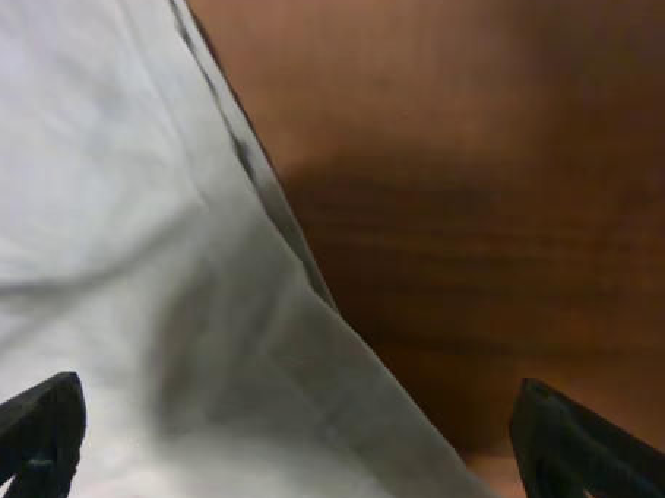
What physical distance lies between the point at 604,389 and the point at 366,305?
0.073 metres

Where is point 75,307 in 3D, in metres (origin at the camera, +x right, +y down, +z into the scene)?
(-0.091, 0.021, 0.161)

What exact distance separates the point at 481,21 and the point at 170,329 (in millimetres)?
147

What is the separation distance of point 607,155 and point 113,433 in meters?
0.184

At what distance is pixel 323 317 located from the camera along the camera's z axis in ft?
0.506

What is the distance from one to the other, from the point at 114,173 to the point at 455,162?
0.119 m

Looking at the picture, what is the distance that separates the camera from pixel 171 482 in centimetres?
15.2

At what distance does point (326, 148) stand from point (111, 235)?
8.2 cm

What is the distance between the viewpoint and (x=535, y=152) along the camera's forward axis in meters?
0.154

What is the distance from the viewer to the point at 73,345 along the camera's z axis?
0.160 meters

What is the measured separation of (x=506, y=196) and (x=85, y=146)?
0.148m

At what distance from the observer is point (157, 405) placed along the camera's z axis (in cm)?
15.5

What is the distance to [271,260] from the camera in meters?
0.157

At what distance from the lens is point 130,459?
0.154 meters

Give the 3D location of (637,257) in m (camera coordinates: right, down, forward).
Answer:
(0.091, 0.003, 0.148)

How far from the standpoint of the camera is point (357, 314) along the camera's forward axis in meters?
0.153

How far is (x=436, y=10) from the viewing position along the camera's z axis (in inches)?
6.38

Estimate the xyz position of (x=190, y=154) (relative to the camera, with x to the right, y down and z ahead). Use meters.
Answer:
(-0.050, -0.034, 0.164)
